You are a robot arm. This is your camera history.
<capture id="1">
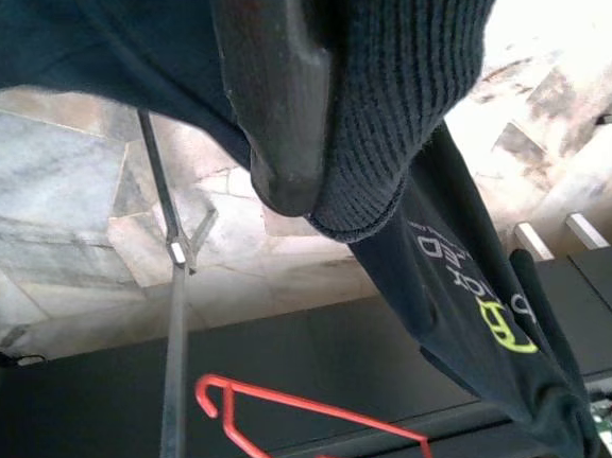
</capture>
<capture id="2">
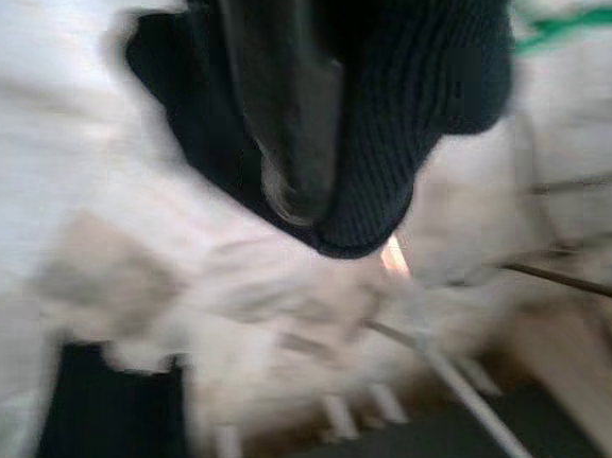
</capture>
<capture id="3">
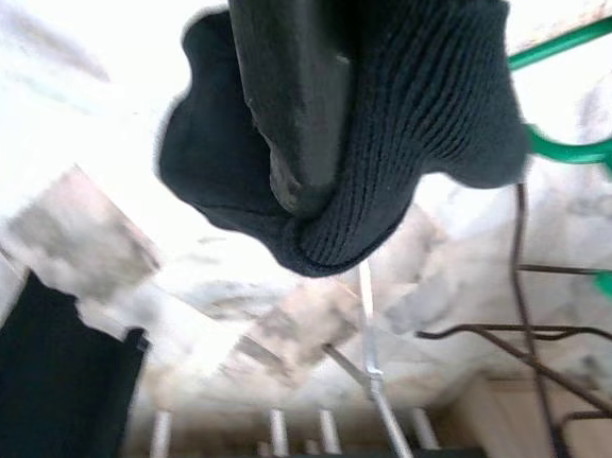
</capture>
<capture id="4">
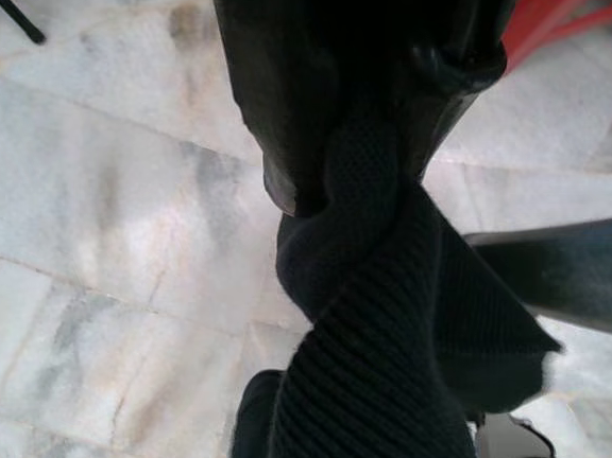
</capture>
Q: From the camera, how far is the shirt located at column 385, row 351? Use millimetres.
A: around 55 mm
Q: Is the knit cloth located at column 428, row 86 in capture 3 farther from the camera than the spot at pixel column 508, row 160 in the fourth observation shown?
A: nope
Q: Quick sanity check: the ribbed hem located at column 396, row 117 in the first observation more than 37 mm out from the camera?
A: yep
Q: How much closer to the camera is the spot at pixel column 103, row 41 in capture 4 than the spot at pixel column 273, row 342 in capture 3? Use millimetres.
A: 488 mm
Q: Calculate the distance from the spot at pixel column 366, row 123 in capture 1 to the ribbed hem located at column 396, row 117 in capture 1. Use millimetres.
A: around 5 mm
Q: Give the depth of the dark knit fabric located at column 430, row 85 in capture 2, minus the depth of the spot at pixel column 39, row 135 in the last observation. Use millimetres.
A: -709 mm
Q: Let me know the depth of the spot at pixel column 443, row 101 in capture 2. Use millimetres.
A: around 67 mm
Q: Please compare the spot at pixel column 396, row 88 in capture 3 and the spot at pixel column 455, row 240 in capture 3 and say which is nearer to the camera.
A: the spot at pixel column 396, row 88 in capture 3
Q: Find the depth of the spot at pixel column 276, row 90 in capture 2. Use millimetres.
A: around 72 mm
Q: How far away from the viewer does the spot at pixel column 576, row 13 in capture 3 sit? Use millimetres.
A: around 830 mm
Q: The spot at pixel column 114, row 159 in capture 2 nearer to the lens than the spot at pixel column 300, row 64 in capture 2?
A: nope
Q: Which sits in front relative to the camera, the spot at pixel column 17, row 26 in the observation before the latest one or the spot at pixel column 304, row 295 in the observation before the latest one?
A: the spot at pixel column 17, row 26 in the observation before the latest one
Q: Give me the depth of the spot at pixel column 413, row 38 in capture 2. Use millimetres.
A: around 60 mm
